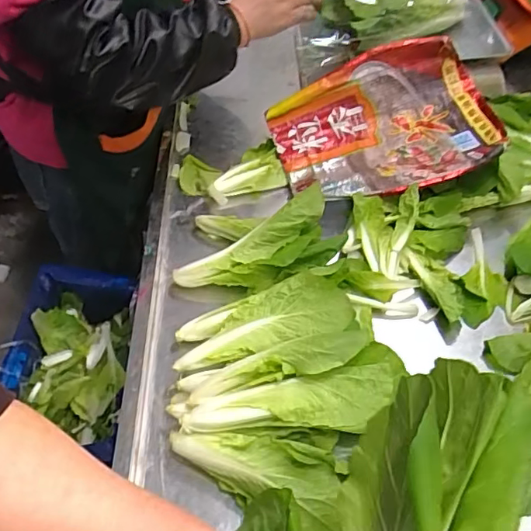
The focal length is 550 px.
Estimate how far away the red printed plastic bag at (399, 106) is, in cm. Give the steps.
Endpoints: (282, 166), (477, 88)
Physical size ≈ 29.2 cm
Size in the image = √((477 - 282)² + (166 - 88)²) = 210 px
Depth = focal length × physical size / size in the image = 550 × 29.2 / 210 = 76.5 cm
